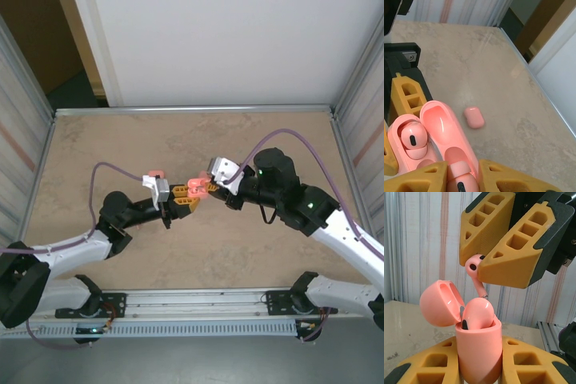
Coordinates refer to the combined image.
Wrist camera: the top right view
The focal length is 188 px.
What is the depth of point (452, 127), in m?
0.110
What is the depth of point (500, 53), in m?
0.732
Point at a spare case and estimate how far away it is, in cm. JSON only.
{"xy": [474, 117], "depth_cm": 48.4}
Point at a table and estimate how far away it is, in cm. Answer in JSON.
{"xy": [511, 83], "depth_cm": 64.6}
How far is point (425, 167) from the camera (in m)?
0.082
